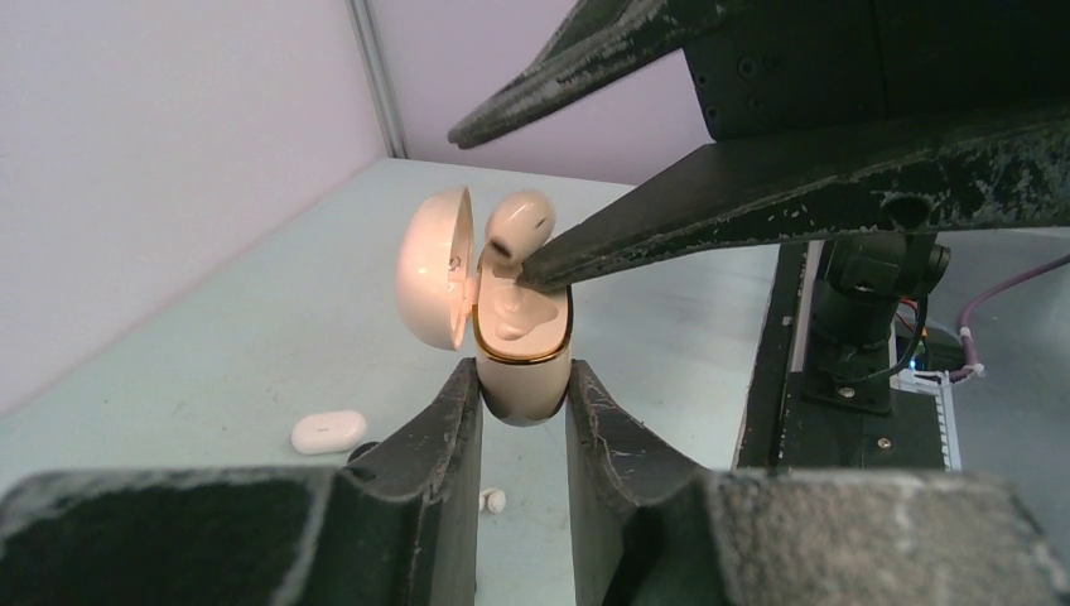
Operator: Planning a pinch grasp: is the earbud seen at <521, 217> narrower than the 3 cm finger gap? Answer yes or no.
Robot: Yes.
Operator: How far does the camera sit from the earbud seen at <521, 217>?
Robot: 13.2 cm.
